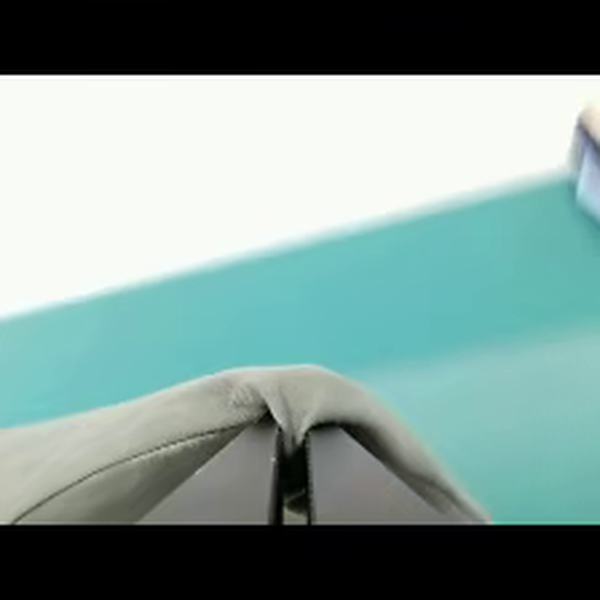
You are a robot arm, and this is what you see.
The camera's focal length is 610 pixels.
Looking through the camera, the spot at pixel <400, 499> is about 11.4 cm away.
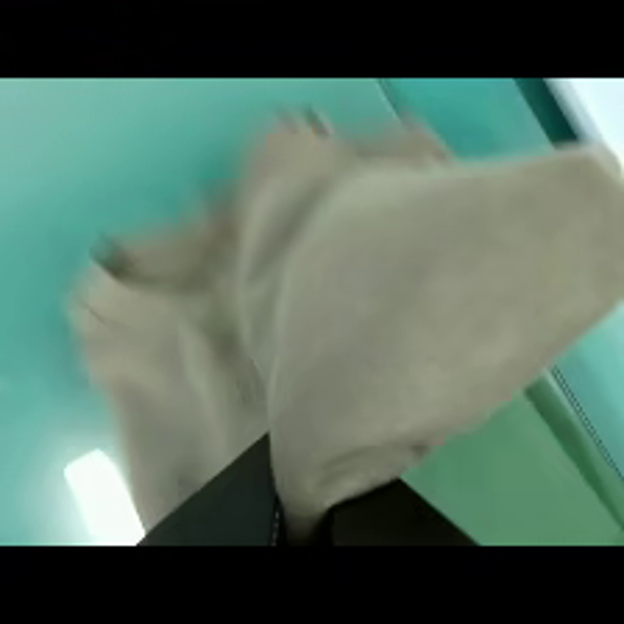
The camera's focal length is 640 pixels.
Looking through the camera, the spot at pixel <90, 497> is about 45.2 cm away.
